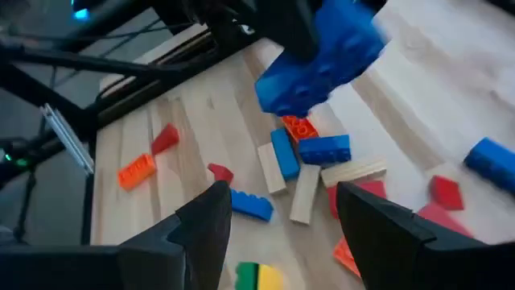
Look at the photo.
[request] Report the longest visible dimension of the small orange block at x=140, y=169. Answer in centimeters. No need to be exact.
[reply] Approximately 7 cm.
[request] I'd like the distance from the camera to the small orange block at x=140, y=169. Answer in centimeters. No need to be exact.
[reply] Depth: 46 cm.
